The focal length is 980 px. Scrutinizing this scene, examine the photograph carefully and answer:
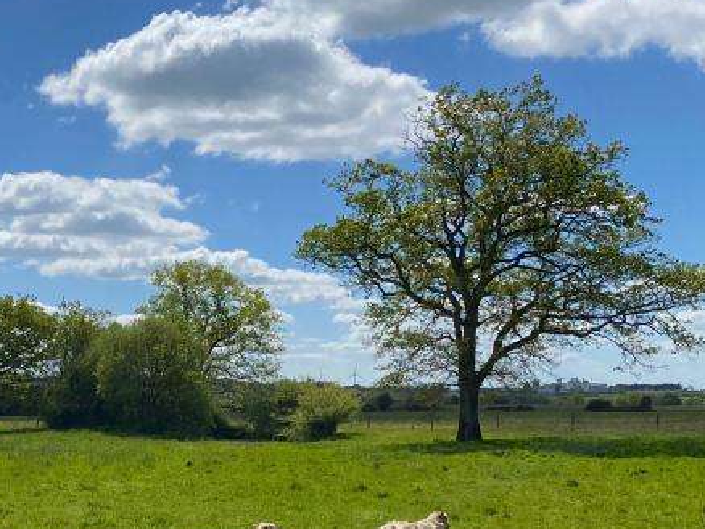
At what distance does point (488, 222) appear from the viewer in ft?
156

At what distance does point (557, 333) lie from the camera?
1881 inches

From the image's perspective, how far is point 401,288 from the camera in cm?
4781

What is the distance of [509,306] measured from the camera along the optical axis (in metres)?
47.7

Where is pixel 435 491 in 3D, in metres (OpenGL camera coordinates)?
(2.32, -6.46, -27.97)

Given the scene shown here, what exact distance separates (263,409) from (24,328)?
883 inches

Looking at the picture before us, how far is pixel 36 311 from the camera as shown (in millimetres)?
76655

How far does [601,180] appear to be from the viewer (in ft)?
156

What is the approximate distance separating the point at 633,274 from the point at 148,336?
30.9 metres

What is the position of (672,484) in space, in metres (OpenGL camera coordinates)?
(9.30, -6.64, -30.44)

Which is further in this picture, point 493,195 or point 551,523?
point 493,195

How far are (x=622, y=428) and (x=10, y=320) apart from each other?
45665mm

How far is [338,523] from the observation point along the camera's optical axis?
23150 millimetres

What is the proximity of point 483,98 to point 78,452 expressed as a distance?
82.7 feet

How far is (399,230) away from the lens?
47466 mm

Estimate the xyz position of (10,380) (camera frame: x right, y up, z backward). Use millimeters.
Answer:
(-27009, -8950, -74063)

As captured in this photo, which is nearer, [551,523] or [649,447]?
[551,523]

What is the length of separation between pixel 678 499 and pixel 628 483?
331 centimetres

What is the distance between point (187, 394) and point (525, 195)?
1038 inches

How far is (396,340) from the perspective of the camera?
1866 inches
